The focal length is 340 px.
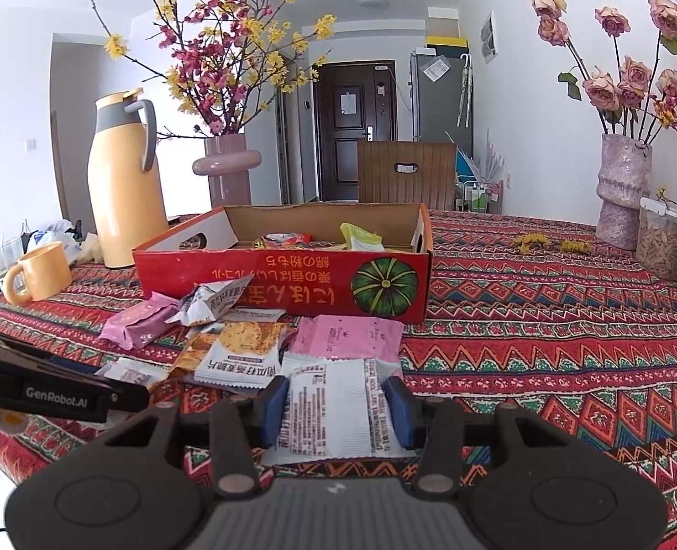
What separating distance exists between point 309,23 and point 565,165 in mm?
3934

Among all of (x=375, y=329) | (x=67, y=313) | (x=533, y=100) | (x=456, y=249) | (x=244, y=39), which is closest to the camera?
(x=375, y=329)

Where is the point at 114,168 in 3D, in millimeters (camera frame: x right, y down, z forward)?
(-369, -186, 457)

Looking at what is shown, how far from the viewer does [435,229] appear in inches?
24.38

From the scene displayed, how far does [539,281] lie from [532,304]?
0.078 meters

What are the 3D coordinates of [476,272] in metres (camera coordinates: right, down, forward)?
(0.180, -0.005, 0.419)

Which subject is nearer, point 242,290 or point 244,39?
point 242,290

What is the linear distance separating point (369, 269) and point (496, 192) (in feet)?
6.644

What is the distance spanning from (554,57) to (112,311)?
1591mm

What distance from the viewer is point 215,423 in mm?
75

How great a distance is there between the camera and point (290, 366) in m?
0.140

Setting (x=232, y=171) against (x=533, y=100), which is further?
(x=533, y=100)

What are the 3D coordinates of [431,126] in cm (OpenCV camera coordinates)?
(85.7, -139.2, 286.9)

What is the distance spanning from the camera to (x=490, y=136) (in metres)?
2.175

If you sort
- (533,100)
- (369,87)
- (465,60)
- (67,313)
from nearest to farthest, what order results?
(67,313) < (533,100) < (465,60) < (369,87)

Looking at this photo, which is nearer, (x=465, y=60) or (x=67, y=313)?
(x=67, y=313)

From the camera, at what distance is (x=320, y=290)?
0.311 meters

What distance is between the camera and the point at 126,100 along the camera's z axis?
44.4 cm

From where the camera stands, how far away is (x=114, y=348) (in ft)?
0.923

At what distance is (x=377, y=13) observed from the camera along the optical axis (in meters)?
3.340

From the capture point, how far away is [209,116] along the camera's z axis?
602mm

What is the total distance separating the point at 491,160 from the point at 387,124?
2719 mm

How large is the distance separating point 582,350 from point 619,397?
0.065m
